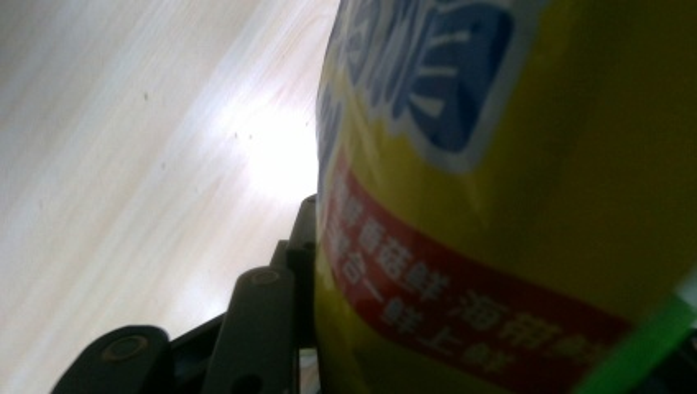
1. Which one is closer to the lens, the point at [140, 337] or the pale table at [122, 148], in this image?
It's the point at [140, 337].
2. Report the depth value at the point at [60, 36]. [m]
That's 0.139 m.
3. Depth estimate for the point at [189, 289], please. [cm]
The point at [189, 289] sits about 31.5 cm away.
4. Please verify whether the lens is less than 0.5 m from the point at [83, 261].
Yes.
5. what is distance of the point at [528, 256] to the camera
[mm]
Around 50 mm.
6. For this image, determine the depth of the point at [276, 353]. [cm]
6.1 cm from the camera.
